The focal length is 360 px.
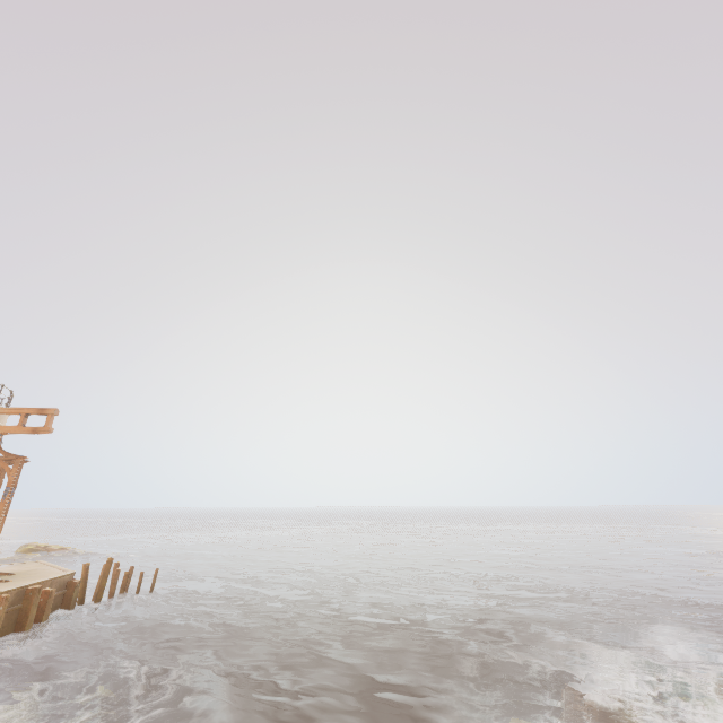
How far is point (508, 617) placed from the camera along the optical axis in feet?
59.8

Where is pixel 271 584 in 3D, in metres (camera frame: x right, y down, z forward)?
(-6.49, 16.12, 26.12)

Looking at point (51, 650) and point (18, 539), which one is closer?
point (51, 650)

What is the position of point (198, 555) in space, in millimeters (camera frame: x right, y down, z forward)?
(-18966, 22509, 42000)

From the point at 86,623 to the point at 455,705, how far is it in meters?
17.6

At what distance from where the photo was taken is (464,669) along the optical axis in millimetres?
12508

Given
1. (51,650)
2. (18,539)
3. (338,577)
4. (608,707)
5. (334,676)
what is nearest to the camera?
(608,707)

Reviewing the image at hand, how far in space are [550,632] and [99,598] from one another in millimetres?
21163

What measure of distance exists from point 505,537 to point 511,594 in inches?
1808

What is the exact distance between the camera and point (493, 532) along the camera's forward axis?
73.2 meters

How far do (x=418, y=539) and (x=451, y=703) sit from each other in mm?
53563

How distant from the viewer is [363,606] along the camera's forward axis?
804 inches

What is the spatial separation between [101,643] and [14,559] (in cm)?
2744

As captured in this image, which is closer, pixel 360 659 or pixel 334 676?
pixel 334 676

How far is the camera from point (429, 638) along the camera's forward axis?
15375mm

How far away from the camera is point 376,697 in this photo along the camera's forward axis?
35.1 feet

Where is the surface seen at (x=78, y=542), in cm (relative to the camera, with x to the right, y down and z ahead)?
(-4491, 2878, 5738)

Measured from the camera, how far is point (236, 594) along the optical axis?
2319 cm

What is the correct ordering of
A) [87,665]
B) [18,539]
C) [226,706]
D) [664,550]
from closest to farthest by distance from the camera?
[226,706] < [87,665] < [664,550] < [18,539]

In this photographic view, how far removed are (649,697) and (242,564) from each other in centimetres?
3360

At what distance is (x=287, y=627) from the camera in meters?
16.9

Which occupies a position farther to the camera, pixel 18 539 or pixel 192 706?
pixel 18 539

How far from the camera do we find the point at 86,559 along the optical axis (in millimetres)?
35688
